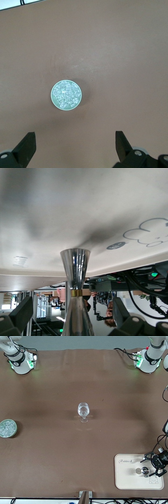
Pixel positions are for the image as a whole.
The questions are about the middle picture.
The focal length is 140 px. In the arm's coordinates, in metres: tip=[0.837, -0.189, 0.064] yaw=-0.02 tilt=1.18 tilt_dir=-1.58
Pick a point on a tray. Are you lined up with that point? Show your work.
Tray: pixel (37, 220)
Spot straight below the gripper: (72, 299)
Gap right in the image ≈ -0.019 m
Gap up in the image ≈ 0.086 m
Image right, in the arm's axes = (cos(yaw), sin(yaw)) = (cos(-0.02), sin(-0.02)) = (1.000, -0.020)
Image up, in the arm's axes = (-sin(yaw), cos(yaw)) = (0.020, 1.000)
Move = gap right · image right + gap up · image up = -0.019 · (1.000, -0.020) + 0.086 · (0.020, 1.000) = (-0.017, 0.086) m
Goal = tip + move = (0.837, -0.189) + (-0.017, 0.086) = (0.820, -0.103) m
Distance to move = √((-0.017)² + 0.086²) = 0.088 m
Lined up (within 0.02 m)? 0.088 ≥ 0.02, so no
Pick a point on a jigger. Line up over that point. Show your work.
Jigger: pixel (76, 287)
Spot straight below the gripper: (72, 299)
Gap right in the image ≈ 0.005 m
Gap up in the image ≈ 0.002 m
Image right, in the arm's axes = (cos(yaw), sin(yaw)) = (cos(-0.02), sin(-0.02)) = (1.000, -0.020)
Image up, in the arm's axes = (-sin(yaw), cos(yaw)) = (0.020, 1.000)
Move = gap right · image right + gap up · image up = 0.005 · (1.000, -0.020) + 0.002 · (0.020, 1.000) = (0.005, 0.002) m
Goal = tip + move = (0.837, -0.189) + (0.005, 0.002) = (0.842, -0.187) m
Distance to move = √(0.005² + 0.002²) = 0.005 m
Lined up before moving (within 0.02 m)? 0.005 < 0.02, so yes
